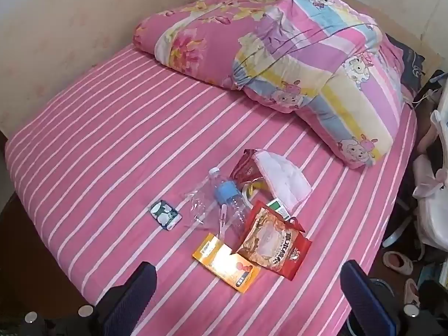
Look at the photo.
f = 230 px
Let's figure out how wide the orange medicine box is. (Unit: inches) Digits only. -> 2.4
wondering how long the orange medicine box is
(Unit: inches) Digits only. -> 5.8
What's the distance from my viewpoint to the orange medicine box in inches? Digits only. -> 19.6
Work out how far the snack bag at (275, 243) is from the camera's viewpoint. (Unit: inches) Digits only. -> 21.7
